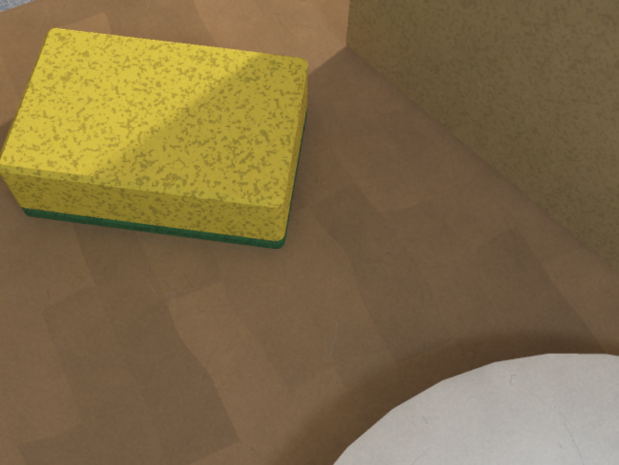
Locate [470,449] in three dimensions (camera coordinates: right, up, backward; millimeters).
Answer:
(53, -72, -259)

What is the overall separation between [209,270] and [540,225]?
0.132 meters

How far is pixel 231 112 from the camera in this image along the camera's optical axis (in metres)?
0.292

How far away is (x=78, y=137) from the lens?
0.286 meters

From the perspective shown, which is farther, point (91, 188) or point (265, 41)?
point (265, 41)

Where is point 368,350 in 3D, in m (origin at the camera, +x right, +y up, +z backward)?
(0.021, -0.043, -0.287)

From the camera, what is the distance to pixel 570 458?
261 millimetres

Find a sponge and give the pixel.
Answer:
[159,138]

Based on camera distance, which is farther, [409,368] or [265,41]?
[265,41]

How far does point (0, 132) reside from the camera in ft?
1.080

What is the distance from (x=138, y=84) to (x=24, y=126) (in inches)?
1.75

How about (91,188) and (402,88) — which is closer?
(91,188)

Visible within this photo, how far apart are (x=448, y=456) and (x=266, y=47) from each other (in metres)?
0.195

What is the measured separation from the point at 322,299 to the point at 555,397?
9.0cm

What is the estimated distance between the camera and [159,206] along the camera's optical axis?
0.942ft

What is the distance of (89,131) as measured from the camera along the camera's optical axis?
287 mm

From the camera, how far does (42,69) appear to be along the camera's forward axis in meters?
0.300

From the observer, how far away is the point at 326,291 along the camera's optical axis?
29.8 centimetres
